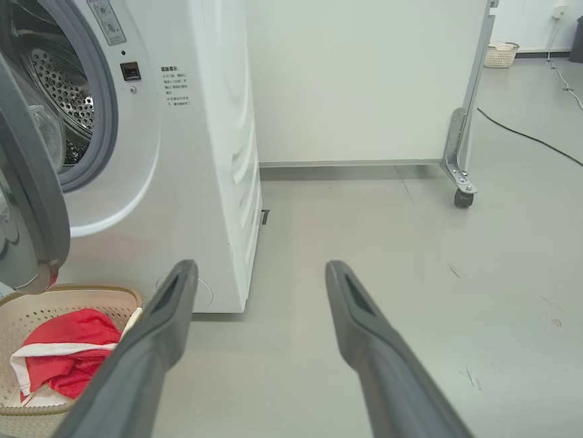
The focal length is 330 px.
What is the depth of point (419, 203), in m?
0.928
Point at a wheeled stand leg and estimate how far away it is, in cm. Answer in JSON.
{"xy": [463, 198], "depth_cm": 86.5}
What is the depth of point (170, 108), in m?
0.398
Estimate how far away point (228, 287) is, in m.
0.587
